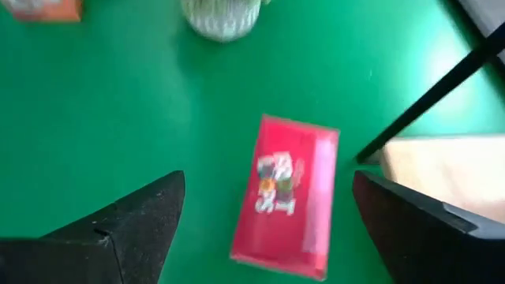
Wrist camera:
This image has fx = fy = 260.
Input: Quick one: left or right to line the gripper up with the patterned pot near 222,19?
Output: Left.
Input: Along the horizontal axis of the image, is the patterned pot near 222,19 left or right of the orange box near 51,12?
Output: Right.
